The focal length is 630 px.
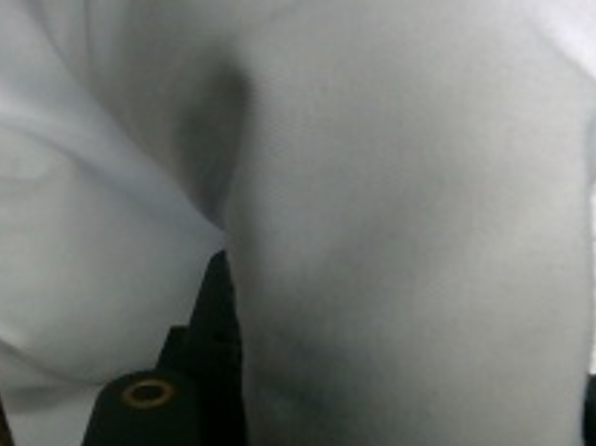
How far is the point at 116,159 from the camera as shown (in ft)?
0.33

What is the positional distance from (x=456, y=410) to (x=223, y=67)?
0.04 m

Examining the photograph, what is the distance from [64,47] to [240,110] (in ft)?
0.15

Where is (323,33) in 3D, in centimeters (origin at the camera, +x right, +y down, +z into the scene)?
(0.3, -1.9, 6.2)

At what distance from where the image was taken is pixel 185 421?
6.7 centimetres

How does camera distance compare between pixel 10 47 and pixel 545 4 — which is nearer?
pixel 545 4

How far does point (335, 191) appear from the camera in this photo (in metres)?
0.06

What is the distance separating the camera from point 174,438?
0.210ft

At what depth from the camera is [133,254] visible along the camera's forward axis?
10.3 cm

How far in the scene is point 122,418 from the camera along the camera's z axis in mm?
67

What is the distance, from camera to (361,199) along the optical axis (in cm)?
6.0

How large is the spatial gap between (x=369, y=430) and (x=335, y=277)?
0.01m

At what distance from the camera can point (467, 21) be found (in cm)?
6.1

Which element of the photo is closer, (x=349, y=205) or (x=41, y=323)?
(x=349, y=205)

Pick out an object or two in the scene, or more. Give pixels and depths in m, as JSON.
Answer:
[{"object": "white T-shirt", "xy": [381, 197], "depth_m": 0.060}]

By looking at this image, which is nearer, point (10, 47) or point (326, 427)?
point (326, 427)

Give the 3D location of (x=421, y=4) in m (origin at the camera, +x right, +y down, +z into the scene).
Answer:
(0.012, -0.021, 0.062)

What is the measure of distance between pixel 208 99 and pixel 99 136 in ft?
0.12
